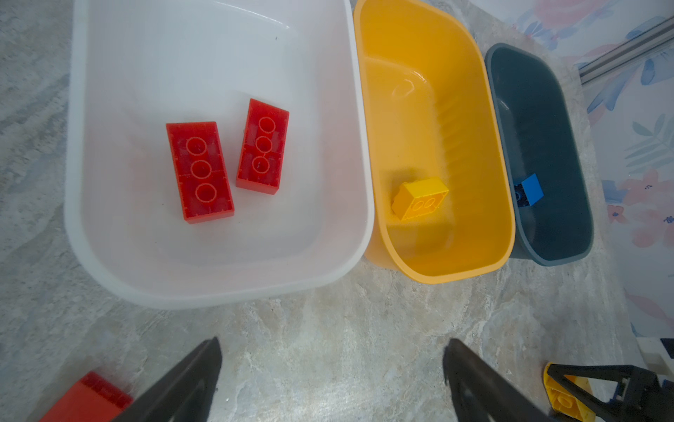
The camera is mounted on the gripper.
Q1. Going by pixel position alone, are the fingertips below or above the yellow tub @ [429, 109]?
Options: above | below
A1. below

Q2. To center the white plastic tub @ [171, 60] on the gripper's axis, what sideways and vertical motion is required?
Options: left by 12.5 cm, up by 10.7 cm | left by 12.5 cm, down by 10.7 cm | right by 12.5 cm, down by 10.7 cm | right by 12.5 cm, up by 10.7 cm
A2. left by 12.5 cm, up by 10.7 cm

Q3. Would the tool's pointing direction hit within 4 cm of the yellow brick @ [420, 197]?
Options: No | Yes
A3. No

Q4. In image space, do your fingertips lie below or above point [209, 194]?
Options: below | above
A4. below

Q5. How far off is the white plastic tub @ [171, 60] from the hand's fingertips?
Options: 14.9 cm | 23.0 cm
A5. 23.0 cm

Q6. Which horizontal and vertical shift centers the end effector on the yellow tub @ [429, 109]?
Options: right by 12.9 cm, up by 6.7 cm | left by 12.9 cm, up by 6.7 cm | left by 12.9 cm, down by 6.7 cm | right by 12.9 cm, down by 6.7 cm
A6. right by 12.9 cm, up by 6.7 cm

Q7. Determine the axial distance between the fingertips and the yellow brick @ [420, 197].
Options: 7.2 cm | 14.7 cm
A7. 14.7 cm

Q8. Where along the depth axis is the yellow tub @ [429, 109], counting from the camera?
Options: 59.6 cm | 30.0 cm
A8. 30.0 cm

